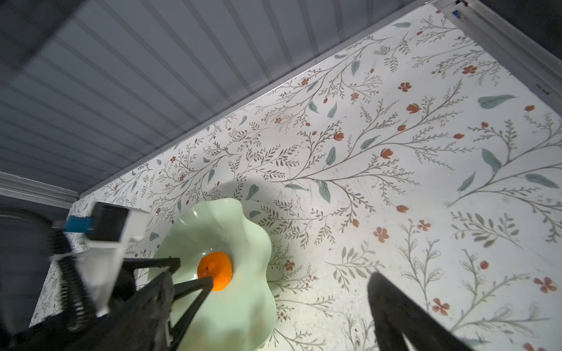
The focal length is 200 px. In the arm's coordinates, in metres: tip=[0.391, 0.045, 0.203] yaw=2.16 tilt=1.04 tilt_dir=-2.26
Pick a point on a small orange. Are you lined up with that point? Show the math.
Small orange: at (215, 265)
Spot straight below the gripper: (338, 284)
Offset right in the image ≈ -0.171 m
Offset up in the image ≈ 0.027 m
Image right, in the arm's axes = (cos(yaw), sin(yaw)) = (cos(2.16), sin(2.16)) = (-0.556, 0.831)
Image up, in the arm's axes = (-sin(yaw), cos(yaw)) = (-0.831, -0.556)
Move = offset right * image right + offset up * image up = -0.171 * (-0.556, 0.831) + 0.027 * (-0.831, -0.556) = (0.073, -0.157) m
New position = tip + move = (0.391, 0.045) + (0.073, -0.157) = (0.464, -0.112) m
Distance to move = sqrt(0.073^2 + (-0.157)^2) = 0.173 m
Lined up (within 0.02 m)? 0.173 >= 0.02, so no
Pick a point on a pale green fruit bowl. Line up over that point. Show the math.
Pale green fruit bowl: at (233, 322)
Spot straight below the gripper: (338, 284)
Offset right in the image ≈ -0.154 m
Offset up in the image ≈ -0.043 m
Image right, in the arm's axes = (cos(yaw), sin(yaw)) = (cos(2.16), sin(2.16)) = (-0.556, 0.831)
Image up, in the arm's axes = (-sin(yaw), cos(yaw)) = (-0.831, -0.556)
Move = offset right * image right + offset up * image up = -0.154 * (-0.556, 0.831) + (-0.043) * (-0.831, -0.556) = (0.121, -0.104) m
New position = tip + move = (0.391, 0.045) + (0.121, -0.104) = (0.512, -0.059) m
Distance to move = sqrt(0.121^2 + (-0.104)^2) = 0.160 m
Lined up already (within 0.02 m)? 0.160 >= 0.02, so no
